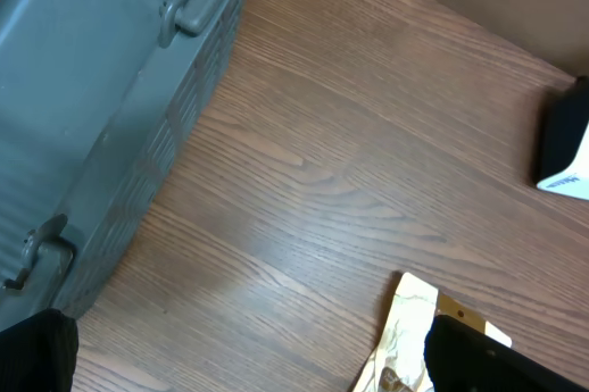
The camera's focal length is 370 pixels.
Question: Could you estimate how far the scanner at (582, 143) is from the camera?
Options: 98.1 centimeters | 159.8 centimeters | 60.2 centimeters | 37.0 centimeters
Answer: 37.0 centimeters

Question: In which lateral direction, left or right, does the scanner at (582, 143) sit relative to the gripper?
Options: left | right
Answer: right

